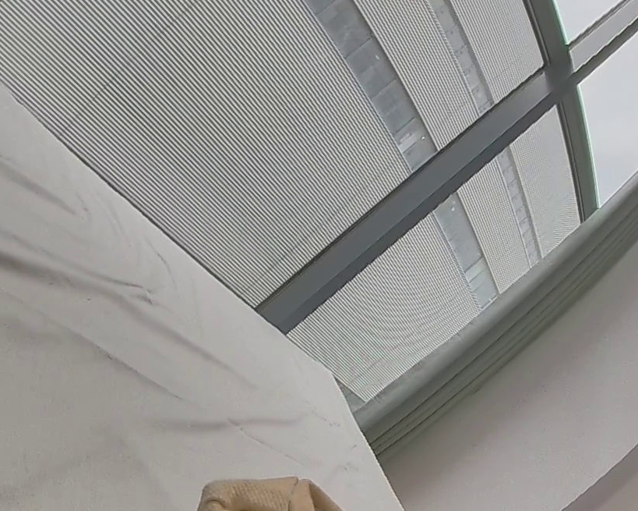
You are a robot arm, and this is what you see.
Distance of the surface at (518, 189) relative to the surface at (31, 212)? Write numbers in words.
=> one hundred seventy-five centimetres
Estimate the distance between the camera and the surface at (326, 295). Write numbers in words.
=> one hundred fifty-one centimetres
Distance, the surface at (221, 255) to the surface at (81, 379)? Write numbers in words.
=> ninety-nine centimetres
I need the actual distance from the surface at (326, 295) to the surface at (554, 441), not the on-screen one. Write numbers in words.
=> one hundred thirty centimetres
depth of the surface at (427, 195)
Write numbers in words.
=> one hundred forty-nine centimetres
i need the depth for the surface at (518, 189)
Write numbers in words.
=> one hundred sixty-eight centimetres
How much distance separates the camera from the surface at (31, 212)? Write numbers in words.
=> fifty-six centimetres
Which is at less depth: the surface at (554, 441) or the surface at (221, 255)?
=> the surface at (221, 255)
